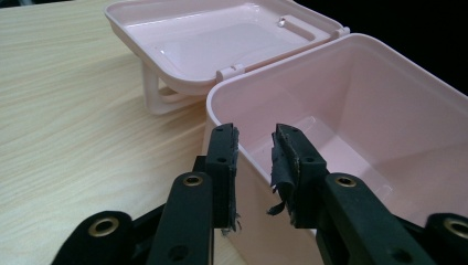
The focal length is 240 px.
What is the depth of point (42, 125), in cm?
25.1
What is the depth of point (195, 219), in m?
0.057
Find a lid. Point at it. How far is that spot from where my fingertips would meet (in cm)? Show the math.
Where the fingertips would meet: at (255, 146), depth ≈ 11.2 cm
Lid: at (203, 41), depth ≈ 25.6 cm
Forward = object depth − fingertip depth = 25.6 − 11.2 = 14.4 cm
Right of the fingertips ≈ -4.2 cm
Down from the fingertips ≈ -10.4 cm
Distance = √(forward² + right² + down²) = √(14.4² + (-4.2)² + (-10.4)²) = 18.3 cm
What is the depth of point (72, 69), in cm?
30.6
